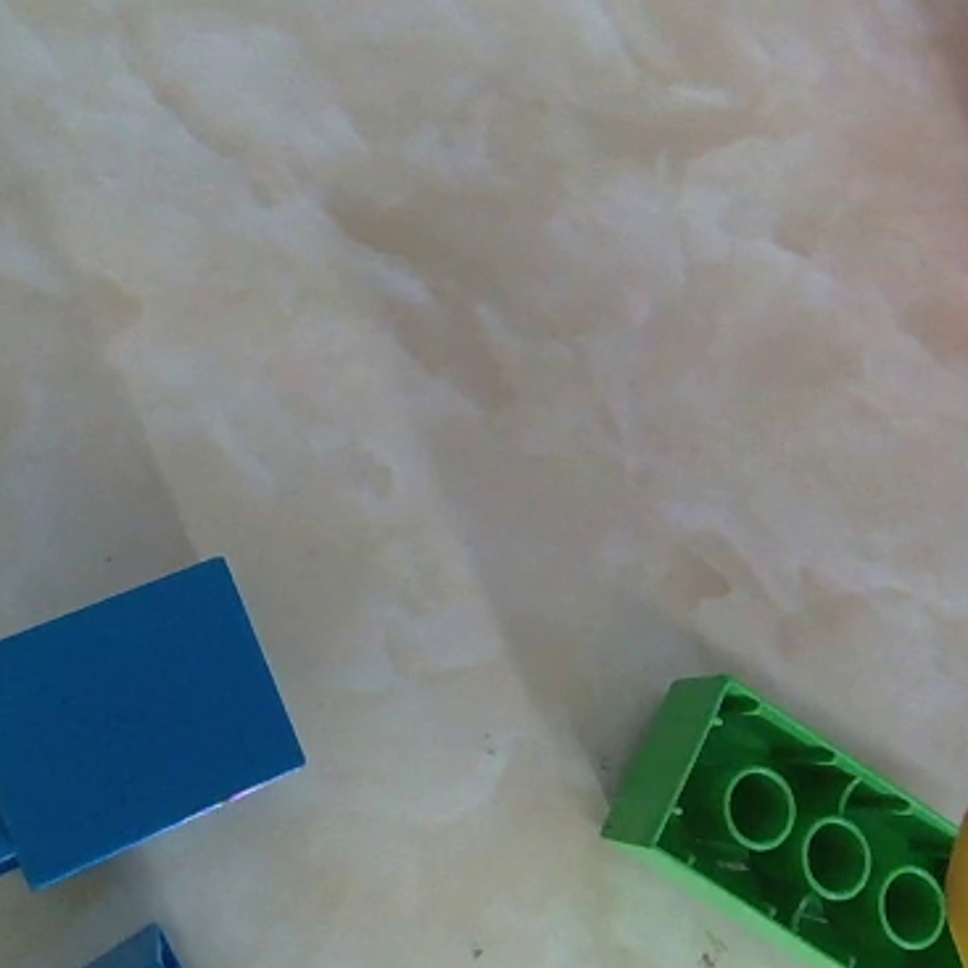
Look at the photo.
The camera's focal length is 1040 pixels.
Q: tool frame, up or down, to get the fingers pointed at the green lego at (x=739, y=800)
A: Move the gripper down.
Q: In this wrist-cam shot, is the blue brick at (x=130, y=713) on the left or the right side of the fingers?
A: left
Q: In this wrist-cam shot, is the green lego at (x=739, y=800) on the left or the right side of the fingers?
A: right
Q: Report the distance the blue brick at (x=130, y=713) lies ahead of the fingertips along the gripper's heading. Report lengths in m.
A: 0.040 m more.
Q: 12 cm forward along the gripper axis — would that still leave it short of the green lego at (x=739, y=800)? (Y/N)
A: N.
